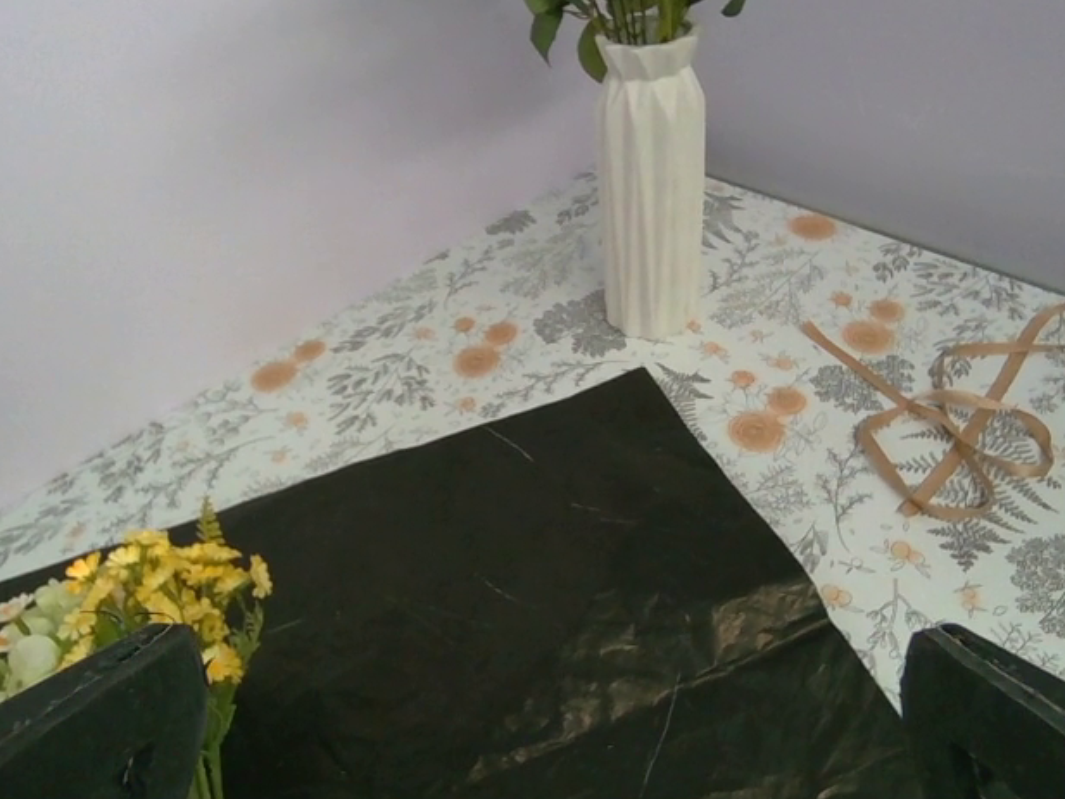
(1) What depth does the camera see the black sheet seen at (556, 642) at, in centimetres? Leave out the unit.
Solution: 44.1
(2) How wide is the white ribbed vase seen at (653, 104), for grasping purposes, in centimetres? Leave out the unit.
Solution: 7.7
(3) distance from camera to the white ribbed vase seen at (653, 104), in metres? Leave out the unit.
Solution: 0.504
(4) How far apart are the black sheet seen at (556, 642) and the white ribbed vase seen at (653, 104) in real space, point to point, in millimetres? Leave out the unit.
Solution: 355
